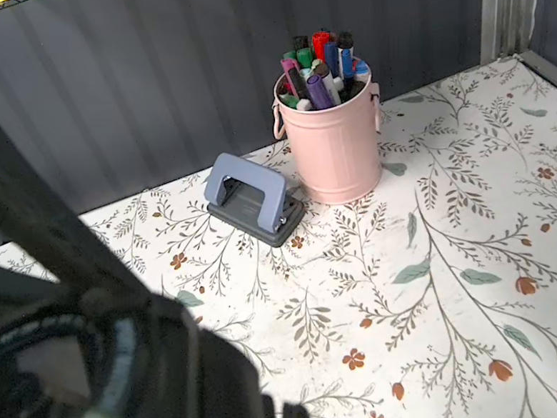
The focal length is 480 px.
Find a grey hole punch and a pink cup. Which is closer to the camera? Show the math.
Grey hole punch: pixel (245, 189), depth ≈ 53.3 cm
Pink cup: pixel (335, 151), depth ≈ 46.3 cm
Compare the depths: 46.3 < 53.3
Closer to the camera: pink cup
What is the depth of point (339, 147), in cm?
46.0
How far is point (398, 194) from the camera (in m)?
0.491
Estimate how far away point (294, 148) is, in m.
0.487
